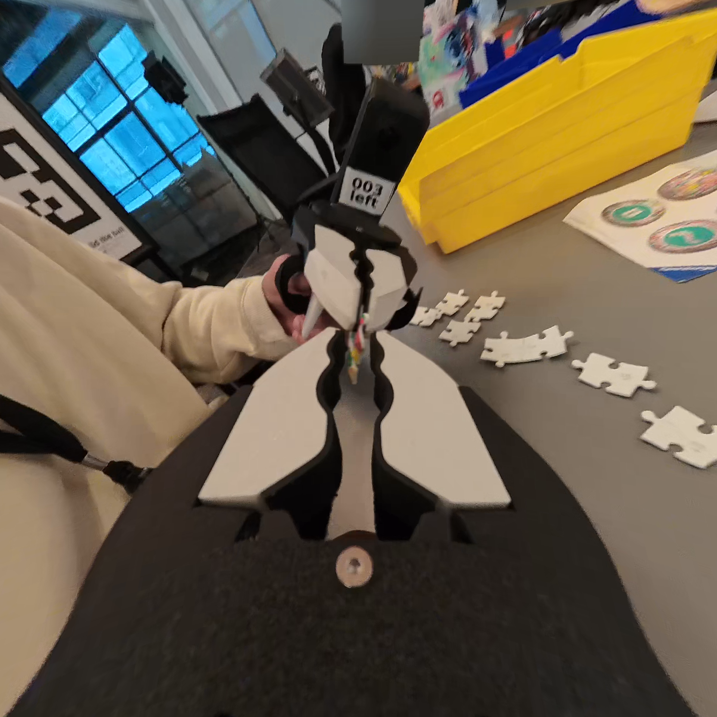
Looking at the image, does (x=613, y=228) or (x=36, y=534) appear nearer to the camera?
(x=36, y=534)

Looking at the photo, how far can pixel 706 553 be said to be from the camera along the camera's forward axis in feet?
0.420

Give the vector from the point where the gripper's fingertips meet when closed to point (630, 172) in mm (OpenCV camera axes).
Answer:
(304, -197, 192)

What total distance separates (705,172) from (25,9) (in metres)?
5.056

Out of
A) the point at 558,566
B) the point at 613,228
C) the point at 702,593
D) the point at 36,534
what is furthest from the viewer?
the point at 613,228

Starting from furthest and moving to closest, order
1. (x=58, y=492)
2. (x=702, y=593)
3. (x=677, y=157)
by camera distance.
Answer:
(x=677, y=157) > (x=58, y=492) > (x=702, y=593)

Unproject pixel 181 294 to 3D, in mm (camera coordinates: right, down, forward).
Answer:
(-238, -86, 405)

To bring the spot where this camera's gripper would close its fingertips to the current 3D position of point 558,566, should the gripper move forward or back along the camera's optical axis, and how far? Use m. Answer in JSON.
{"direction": "back", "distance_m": 0.090}

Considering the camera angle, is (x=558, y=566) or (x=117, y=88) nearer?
(x=558, y=566)

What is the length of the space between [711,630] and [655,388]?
11.5cm

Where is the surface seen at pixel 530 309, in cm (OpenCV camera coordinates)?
(15.2, -4.3, 26.5)

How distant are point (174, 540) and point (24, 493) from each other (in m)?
0.228

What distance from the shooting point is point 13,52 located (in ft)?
9.690

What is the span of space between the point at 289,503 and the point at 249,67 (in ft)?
18.342

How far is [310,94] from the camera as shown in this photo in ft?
4.722

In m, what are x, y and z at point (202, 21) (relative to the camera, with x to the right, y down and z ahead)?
(-1.886, -4.078, 3.640)

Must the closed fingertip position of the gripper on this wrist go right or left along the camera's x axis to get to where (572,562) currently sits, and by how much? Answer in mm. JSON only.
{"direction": "right", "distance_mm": 38}

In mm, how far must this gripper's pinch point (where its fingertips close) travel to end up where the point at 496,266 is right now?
254

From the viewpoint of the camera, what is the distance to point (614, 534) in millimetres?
145

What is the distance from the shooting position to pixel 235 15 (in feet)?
11.845

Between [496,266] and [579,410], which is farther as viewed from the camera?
[496,266]

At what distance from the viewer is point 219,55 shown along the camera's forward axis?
12.661 feet

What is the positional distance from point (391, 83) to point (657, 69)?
27.8 centimetres

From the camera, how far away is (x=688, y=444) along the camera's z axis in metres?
0.153

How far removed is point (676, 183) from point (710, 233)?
88mm

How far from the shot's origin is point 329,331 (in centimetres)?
12.1

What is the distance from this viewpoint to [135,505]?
0.061 m
